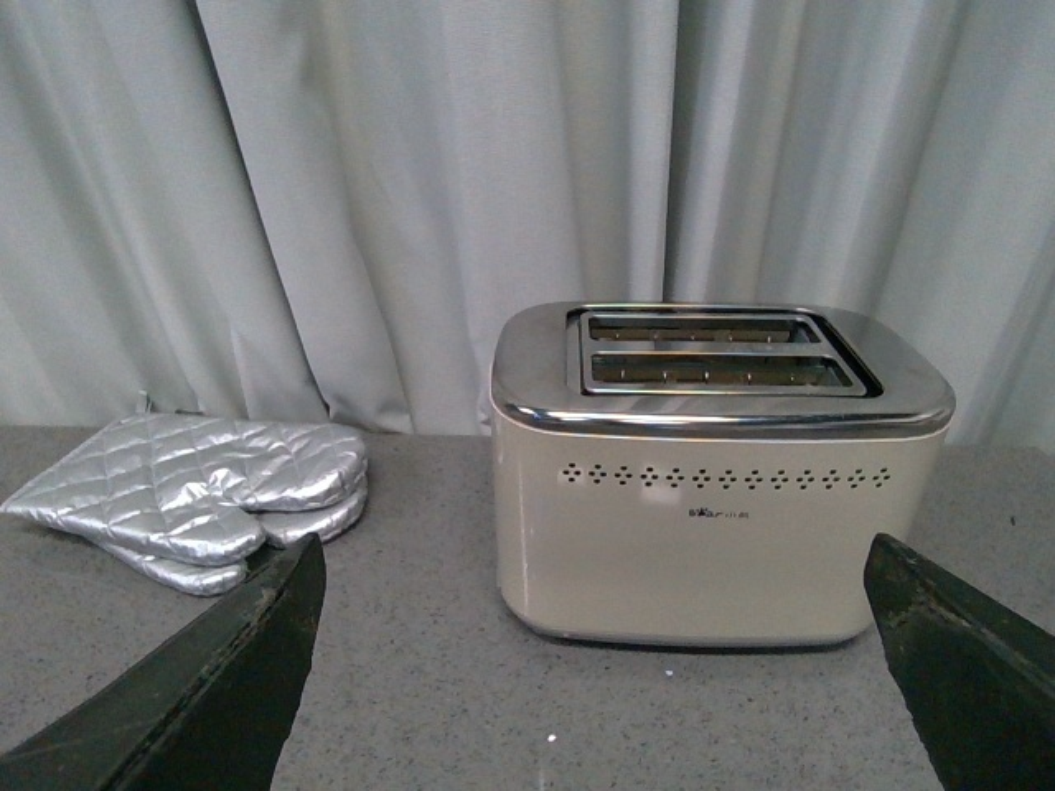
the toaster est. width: 9.1 inches
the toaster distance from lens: 13.1 inches
